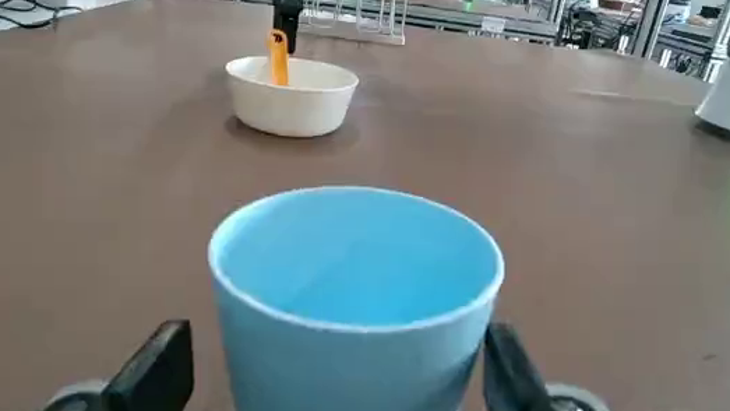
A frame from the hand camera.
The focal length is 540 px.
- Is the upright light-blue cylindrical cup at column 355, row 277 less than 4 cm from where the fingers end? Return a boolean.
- True
